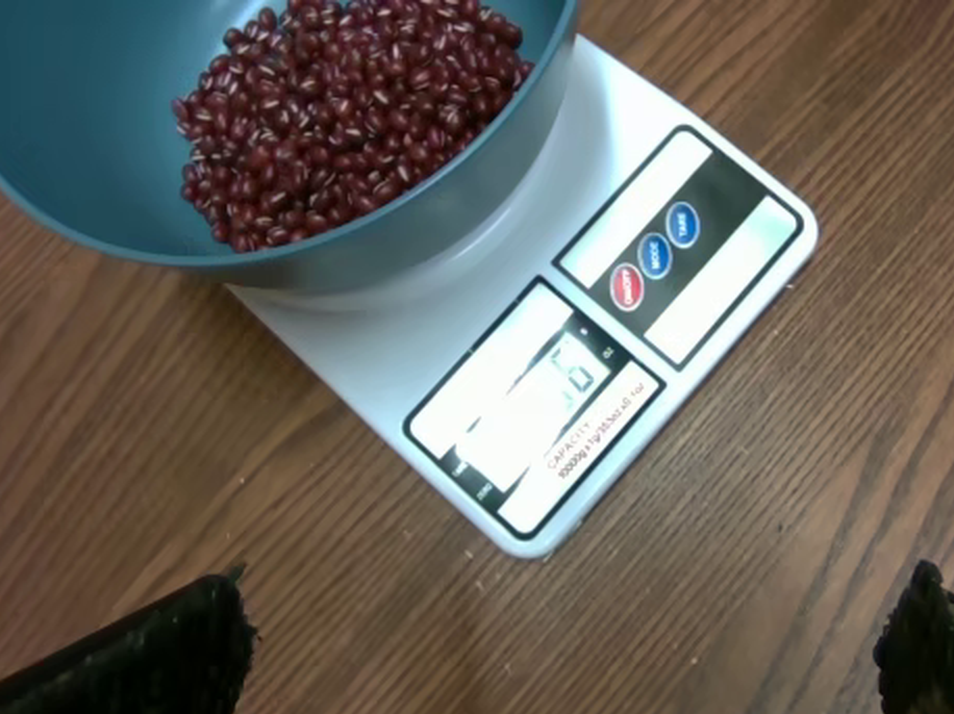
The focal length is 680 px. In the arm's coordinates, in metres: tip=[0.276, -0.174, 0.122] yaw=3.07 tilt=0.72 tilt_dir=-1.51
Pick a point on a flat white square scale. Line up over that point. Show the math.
Flat white square scale: pixel (534, 425)
Where the gripper would land: (621, 581)
Gap right in the picture ≈ -0.027 m
Gap up in the picture ≈ 0.048 m
Picture right, in the arm's axes = (cos(yaw), sin(yaw)) = (cos(3.07), sin(3.07)) = (-0.997, 0.072)
Picture up, in the arm's axes = (-sin(yaw), cos(yaw)) = (-0.072, -0.997)
Move = gap right × picture right + gap up × picture up = -0.027 × (-0.997, 0.072) + 0.048 × (-0.072, -0.997) = (0.023, -0.050) m
Target = tip + move = (0.276, -0.174) + (0.023, -0.050) = (0.299, -0.224) m
Length of the move = √(0.023² + (-0.050)²) = 0.055 m
Lined up to begin with (within 0.02 m)? 0.055 ≥ 0.02, so no
